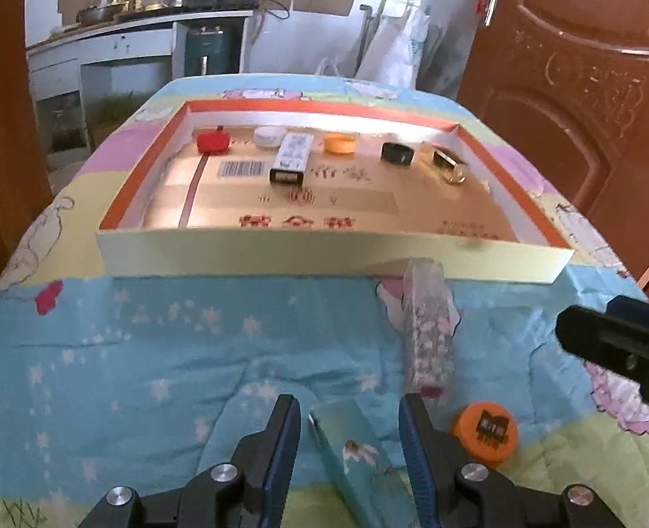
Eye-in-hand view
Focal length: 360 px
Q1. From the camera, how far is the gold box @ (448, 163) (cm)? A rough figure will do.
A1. Depth: 30 centimeters.

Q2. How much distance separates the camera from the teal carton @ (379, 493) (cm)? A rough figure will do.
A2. I'd estimate 11 centimeters.

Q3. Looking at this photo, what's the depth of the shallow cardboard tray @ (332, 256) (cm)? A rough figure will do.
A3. 19 centimeters.

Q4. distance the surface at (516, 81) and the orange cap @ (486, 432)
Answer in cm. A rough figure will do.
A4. Roughly 93 centimeters in a straight line.

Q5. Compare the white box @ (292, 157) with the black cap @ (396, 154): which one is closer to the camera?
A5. The white box, I think.

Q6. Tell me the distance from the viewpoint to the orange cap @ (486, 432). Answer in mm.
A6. Roughly 126 millimeters.

